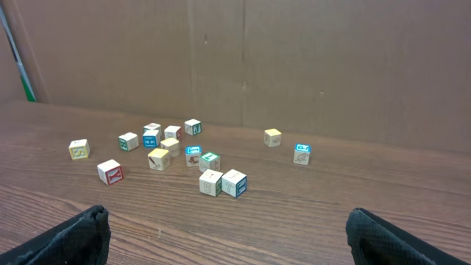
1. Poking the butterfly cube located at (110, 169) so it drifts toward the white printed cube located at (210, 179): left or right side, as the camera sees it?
left
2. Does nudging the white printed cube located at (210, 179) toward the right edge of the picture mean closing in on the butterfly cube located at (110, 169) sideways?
no
